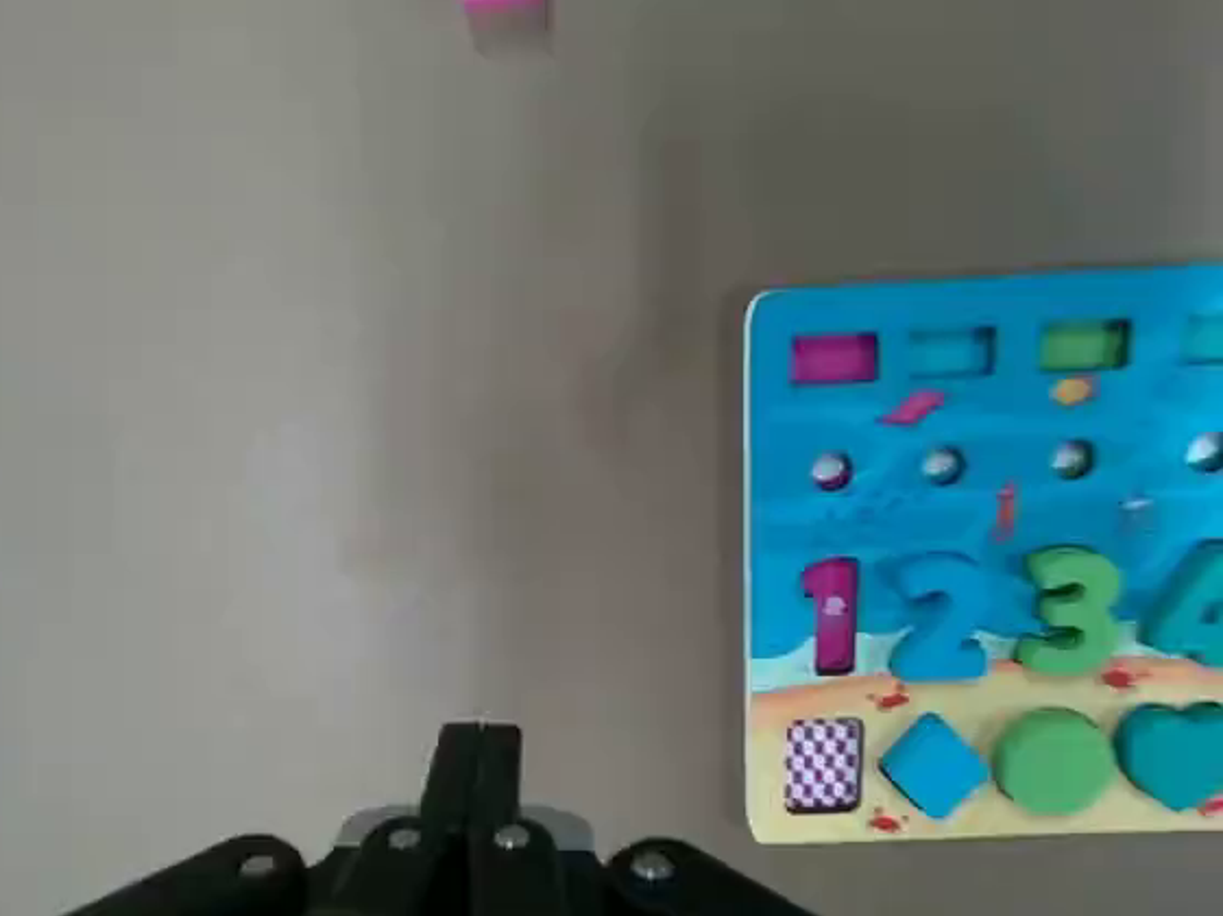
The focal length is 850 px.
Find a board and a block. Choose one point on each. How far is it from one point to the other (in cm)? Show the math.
Board: at (984, 456), depth ≈ 24.4 cm
Block: at (934, 768), depth ≈ 26.3 cm
Offset across the image ≈ 9.7 cm
Depth offset = 26.3 - 24.4 = 1.9 cm
Total distance = √(offset across the image² + depth offset²) = √(9.7² + 1.9²) = 9.9 cm
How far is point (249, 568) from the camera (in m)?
0.27
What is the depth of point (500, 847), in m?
0.11
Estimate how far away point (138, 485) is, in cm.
26.1
